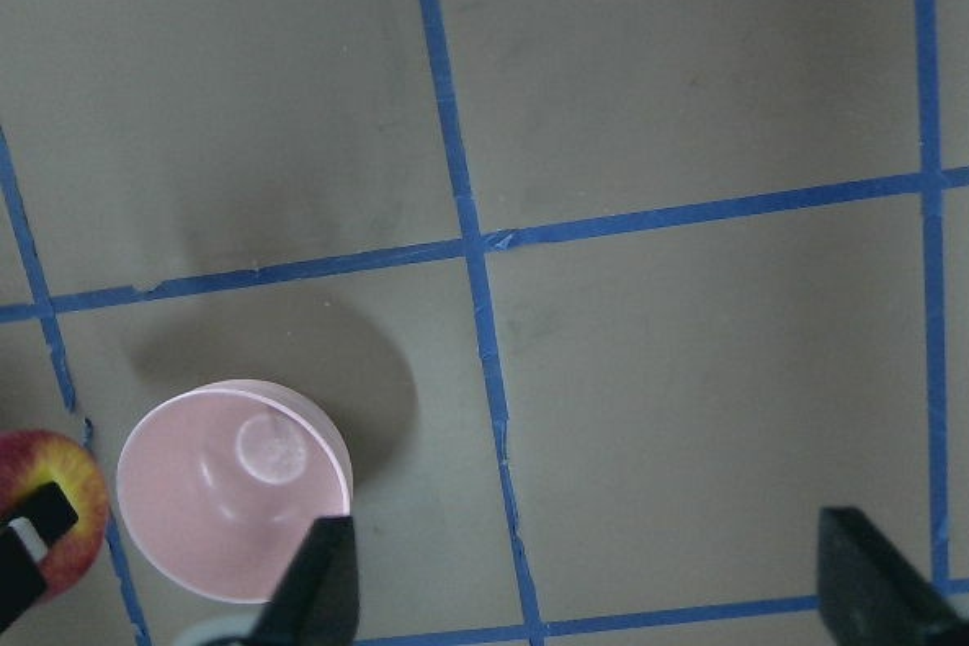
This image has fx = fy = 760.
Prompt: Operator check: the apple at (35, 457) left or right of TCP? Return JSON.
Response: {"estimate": "left"}

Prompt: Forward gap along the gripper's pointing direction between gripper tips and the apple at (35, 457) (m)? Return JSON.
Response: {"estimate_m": 0.159}

